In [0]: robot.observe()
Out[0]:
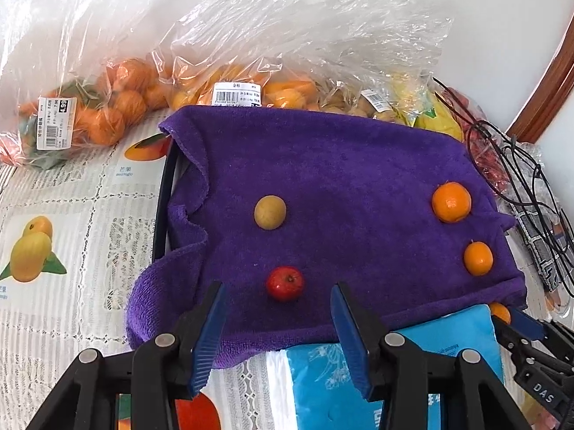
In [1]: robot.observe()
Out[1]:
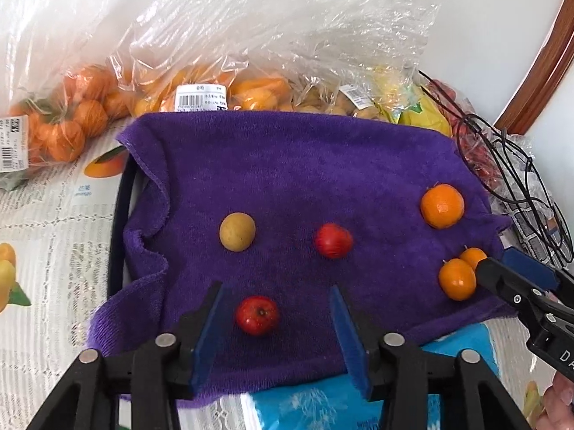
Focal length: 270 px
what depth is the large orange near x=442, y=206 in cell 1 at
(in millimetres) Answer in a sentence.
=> Looking through the camera, the large orange near x=442, y=206 in cell 1 is about 208 mm away.
